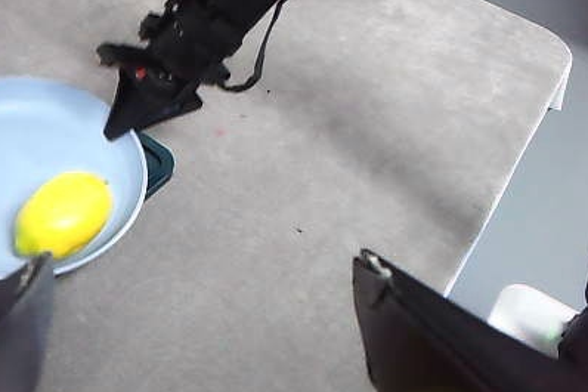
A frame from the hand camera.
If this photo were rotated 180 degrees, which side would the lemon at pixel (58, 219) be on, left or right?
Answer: right
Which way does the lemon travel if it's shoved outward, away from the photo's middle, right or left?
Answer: left
